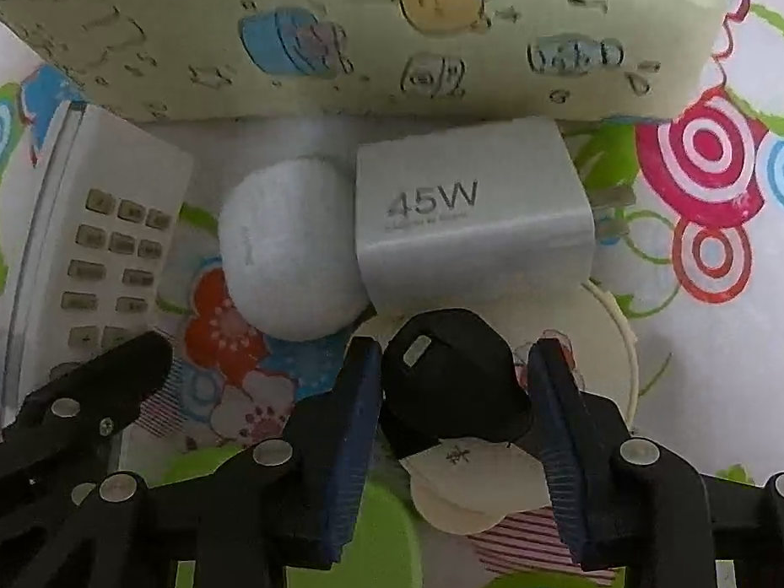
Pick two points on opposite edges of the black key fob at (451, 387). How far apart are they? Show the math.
Actual size ≈ 3.2 cm
Endpoints: (441, 309), (459, 438)
Size in pixels = sqrt((459 - 441)^2 + (438 - 309)^2) = 130 px
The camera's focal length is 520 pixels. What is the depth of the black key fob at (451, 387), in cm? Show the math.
Distance from the camera = focal length * actual size / size in pixels = 520 * 3.2 / 130 = 12.8 cm
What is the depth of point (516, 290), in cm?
12.9
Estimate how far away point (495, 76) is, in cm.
13.5
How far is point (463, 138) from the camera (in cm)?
14.0
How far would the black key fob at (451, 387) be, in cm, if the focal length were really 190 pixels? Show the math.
Distance from the camera = focal length * actual size / size in pixels = 190 * 3.2 / 130 = 4.7 cm
